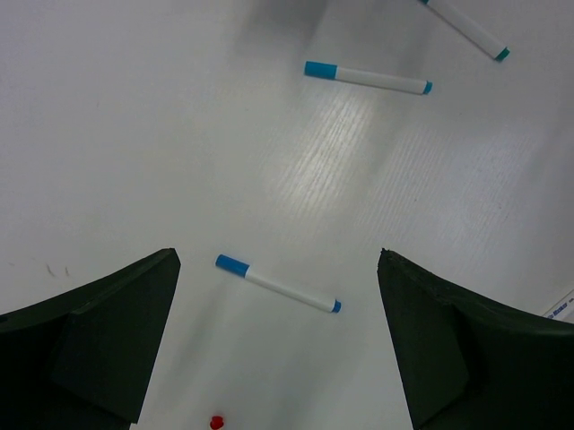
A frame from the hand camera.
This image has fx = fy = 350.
Point (x=291, y=63) is at a depth of 0.34 m.
Seen from the camera, point (x=541, y=150) lies at a depth of 0.33 m.
The camera depth at point (x=441, y=201) is 0.33 m.
Along the camera's viewing axis, point (x=18, y=97) is 0.35 m out.
Relative to the camera, point (x=140, y=80) sits at a depth of 0.34 m.
In camera coordinates, point (x=361, y=111) has a depth of 0.34 m.
The range from the camera to point (x=185, y=306) is 0.33 m.
The 3D distance between point (x=361, y=111) and point (x=441, y=201) comes to 0.11 m.
